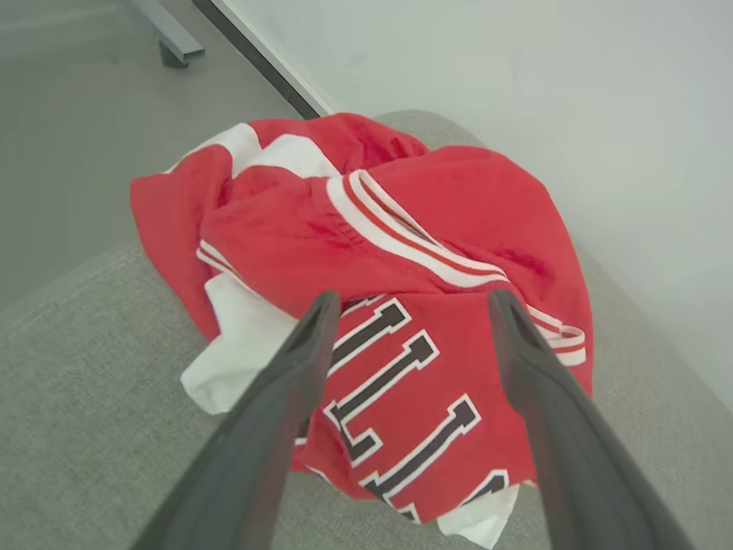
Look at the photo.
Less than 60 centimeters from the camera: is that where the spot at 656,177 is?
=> Yes
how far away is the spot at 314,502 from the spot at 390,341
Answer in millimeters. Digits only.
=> 100
